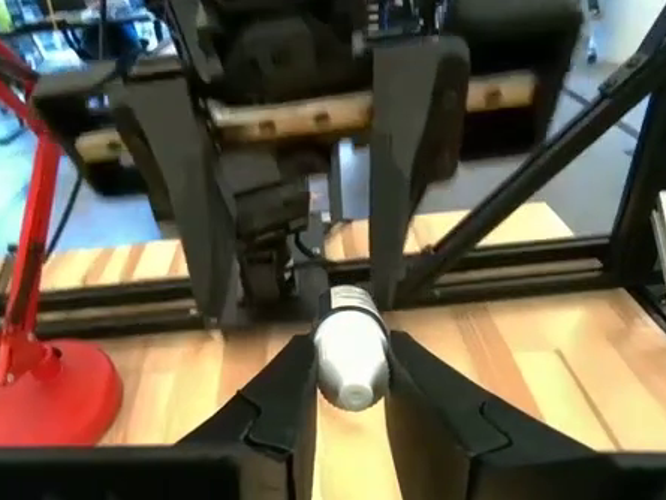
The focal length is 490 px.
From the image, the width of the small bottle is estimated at 14 millimetres.
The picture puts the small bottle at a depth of 100 millimetres.
